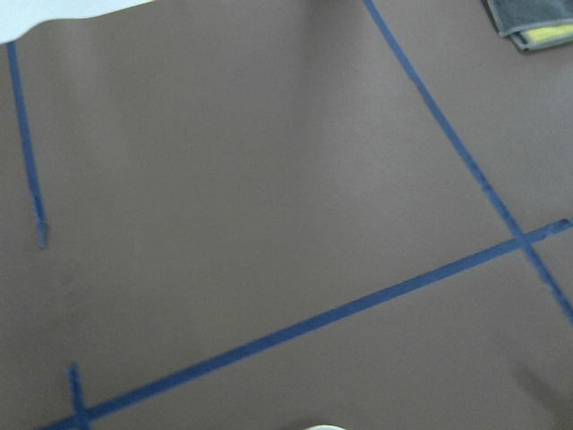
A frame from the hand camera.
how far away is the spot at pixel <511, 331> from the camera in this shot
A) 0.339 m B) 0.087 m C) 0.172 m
A)
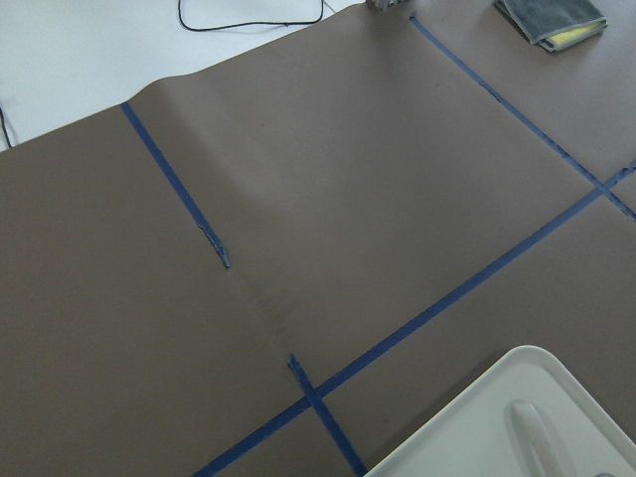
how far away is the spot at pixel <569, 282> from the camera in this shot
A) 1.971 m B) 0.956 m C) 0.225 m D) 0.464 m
D)
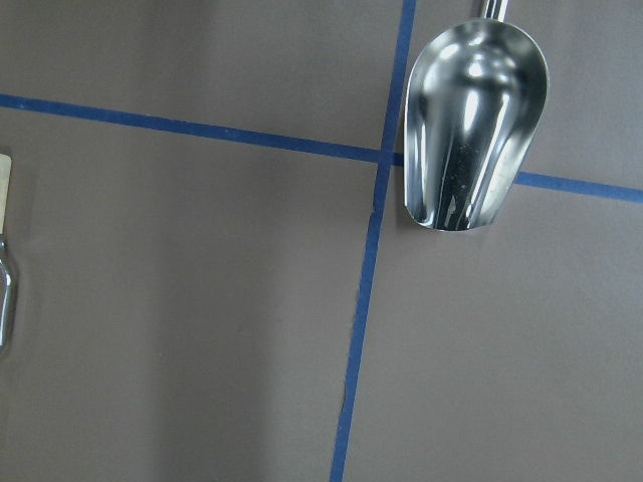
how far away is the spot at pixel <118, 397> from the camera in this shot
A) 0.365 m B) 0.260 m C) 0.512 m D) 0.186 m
A)
